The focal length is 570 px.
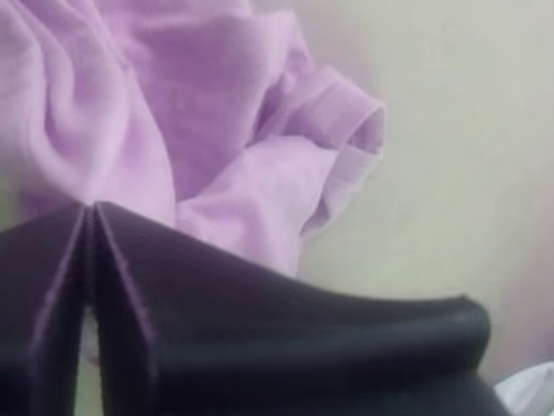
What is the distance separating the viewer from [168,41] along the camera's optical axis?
27.2cm

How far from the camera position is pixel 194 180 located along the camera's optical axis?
27.6cm

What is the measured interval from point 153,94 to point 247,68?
2.00 inches

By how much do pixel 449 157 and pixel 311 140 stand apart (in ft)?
0.267

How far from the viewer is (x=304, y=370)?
4.3cm

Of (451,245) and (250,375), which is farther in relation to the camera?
(451,245)

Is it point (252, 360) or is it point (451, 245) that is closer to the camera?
point (252, 360)

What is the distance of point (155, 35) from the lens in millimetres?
273

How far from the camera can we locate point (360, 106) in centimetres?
27.6

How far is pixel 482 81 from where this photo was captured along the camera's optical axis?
0.294 meters

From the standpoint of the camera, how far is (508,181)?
0.976 ft

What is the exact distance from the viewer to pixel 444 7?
0.291 metres

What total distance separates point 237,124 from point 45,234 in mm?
199

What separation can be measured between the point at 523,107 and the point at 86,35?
0.239m

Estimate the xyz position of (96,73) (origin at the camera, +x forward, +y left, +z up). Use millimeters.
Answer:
(249, 84, 63)

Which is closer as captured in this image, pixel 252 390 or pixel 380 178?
pixel 252 390

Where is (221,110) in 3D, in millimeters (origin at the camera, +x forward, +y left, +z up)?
(272, 27, 47)

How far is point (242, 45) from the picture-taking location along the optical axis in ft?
0.865

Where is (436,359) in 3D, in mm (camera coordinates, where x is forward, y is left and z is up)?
(47, -15, -14)

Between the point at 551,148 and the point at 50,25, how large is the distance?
11.13 inches

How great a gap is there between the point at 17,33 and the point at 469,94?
240mm
